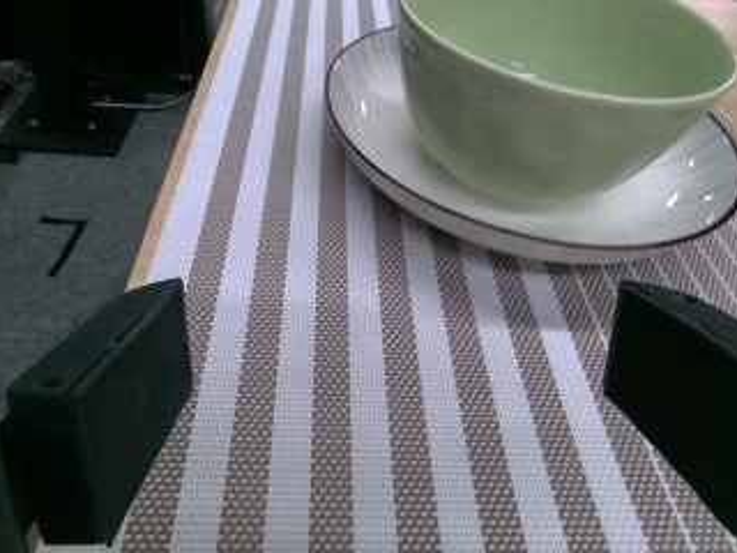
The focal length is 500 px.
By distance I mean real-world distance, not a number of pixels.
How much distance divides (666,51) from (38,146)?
53.94 inches

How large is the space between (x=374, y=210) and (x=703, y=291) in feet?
0.45

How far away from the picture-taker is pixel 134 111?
1.33m

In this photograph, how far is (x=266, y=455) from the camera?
138 millimetres

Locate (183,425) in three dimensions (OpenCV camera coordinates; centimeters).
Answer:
(-5.3, 4.2, 14.0)

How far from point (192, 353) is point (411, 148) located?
13.9 cm

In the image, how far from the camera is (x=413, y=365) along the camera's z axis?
0.16m

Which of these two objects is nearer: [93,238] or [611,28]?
[611,28]

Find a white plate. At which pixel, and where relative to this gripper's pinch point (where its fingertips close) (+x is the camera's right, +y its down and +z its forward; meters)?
(662, 208), offset (0.119, -0.037, 0.102)

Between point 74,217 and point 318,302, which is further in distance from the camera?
point 74,217

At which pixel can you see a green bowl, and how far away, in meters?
[558, 114], 0.152 meters

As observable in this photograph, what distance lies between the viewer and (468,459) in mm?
144

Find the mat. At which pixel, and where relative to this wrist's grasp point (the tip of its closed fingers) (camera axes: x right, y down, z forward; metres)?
(385, 381), offset (-0.001, 0.025, 0.044)

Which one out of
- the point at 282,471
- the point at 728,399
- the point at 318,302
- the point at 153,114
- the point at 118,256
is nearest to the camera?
the point at 728,399

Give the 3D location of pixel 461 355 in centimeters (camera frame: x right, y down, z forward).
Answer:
(3.1, 2.6, 16.8)

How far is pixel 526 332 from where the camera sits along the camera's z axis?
0.18m

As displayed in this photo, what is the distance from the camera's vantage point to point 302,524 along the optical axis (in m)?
0.13

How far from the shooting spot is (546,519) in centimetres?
13.6

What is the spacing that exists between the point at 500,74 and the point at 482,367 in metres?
0.09

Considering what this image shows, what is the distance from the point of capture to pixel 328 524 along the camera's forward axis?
0.420 feet
